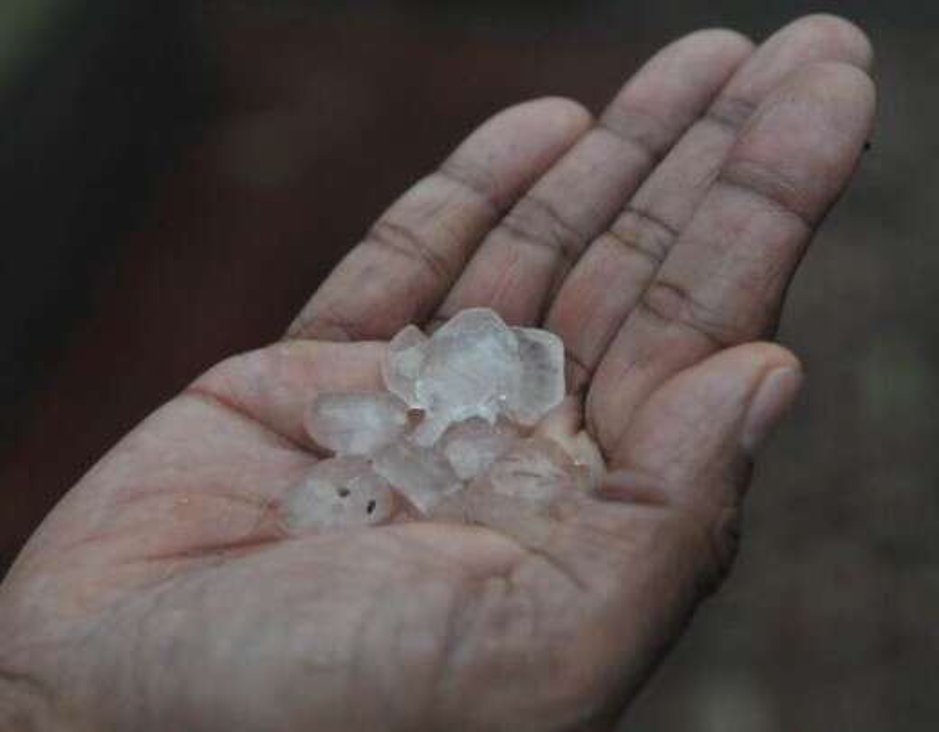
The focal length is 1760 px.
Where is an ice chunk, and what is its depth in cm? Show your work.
Pixel: (517, 494)
Edge pixels: (439, 519), (578, 469)
Size in the image = √((578 - 439)² + (519 - 469)²) = 148 px
Real size ≈ 2.4 cm
Depth = focal length · real size / size in the image = 1760 · 2.4 / 148 = 28.5 cm
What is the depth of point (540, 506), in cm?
27.7
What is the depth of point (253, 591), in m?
0.257
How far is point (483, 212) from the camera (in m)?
0.351
